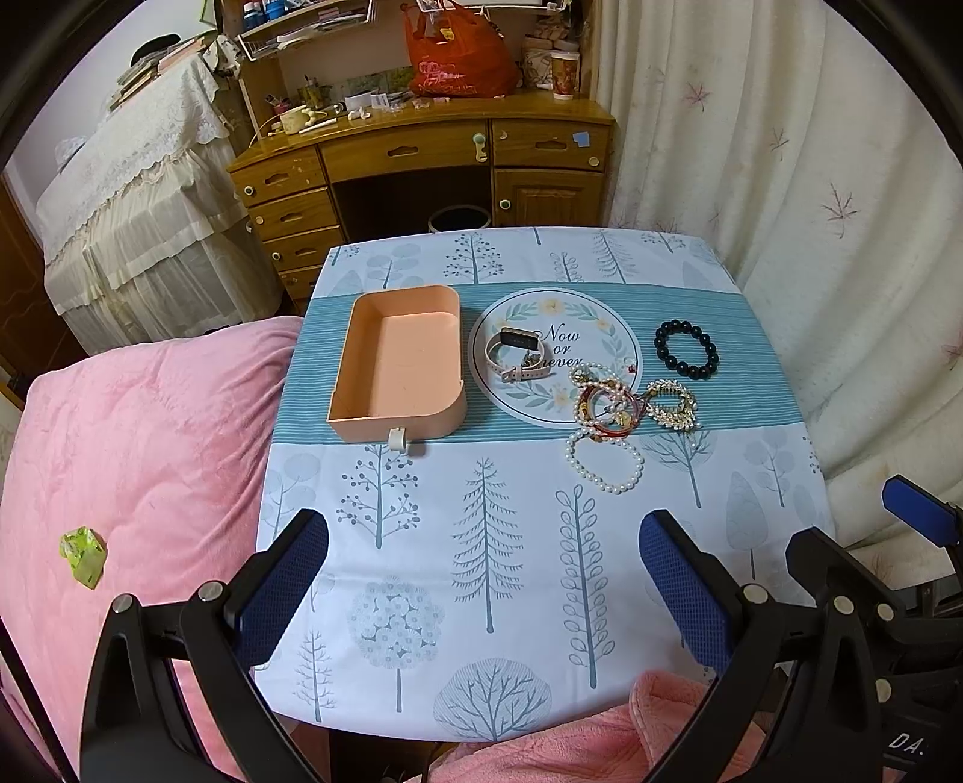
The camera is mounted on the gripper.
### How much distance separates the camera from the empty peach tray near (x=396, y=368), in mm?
I'd say 414 mm.

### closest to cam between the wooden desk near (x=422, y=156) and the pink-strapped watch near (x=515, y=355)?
Should be the pink-strapped watch.

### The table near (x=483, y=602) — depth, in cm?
Its depth is about 29.0 cm.

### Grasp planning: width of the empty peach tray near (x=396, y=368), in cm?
Around 13.5 cm across.

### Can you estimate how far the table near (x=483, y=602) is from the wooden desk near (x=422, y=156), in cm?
The distance is about 106.4 cm.

